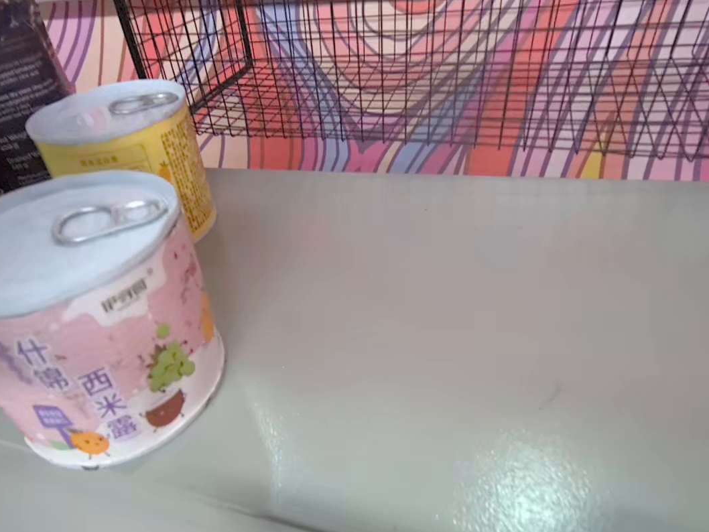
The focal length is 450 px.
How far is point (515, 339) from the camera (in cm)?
16.7
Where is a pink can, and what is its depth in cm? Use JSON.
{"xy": [92, 342], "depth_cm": 12.1}
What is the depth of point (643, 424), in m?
0.136
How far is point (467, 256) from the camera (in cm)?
20.6
